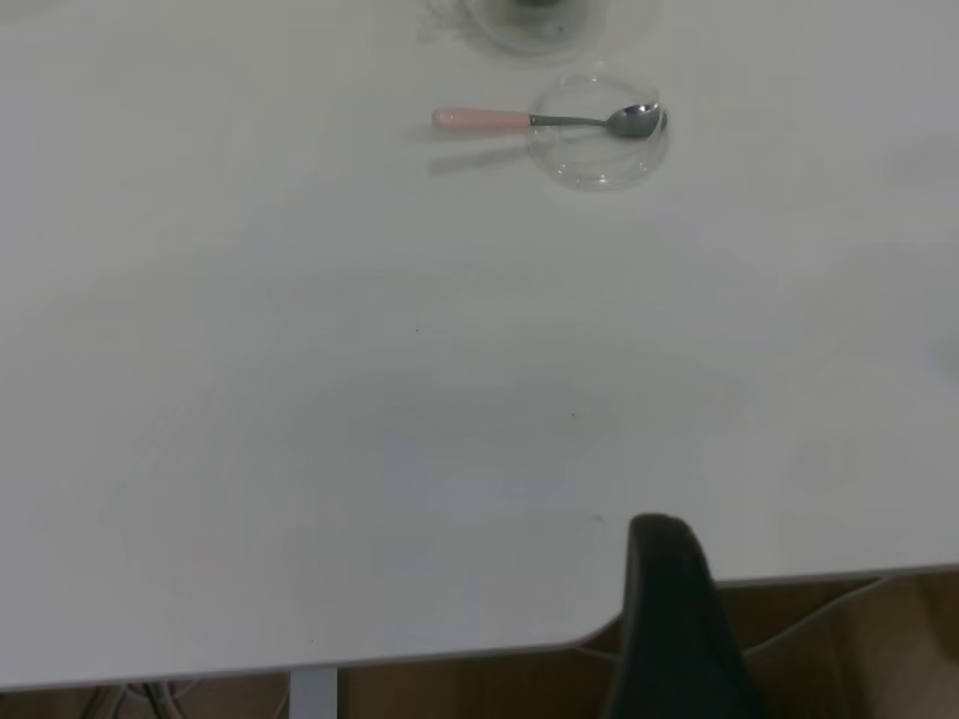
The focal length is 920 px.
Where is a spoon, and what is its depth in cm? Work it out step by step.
Pixel: (637, 120)
Edge pixels: (435, 125), (666, 120)
Size in the image = sqrt((666 - 435)^2 + (125 - 120)^2) = 231 px
Actual size: about 14.2 cm
Depth = focal length * actual size / size in the image = 920 * 14.2 / 231 = 56.6 cm
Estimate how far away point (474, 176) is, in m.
0.56
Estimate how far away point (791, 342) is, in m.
0.51
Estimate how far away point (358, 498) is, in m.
0.48
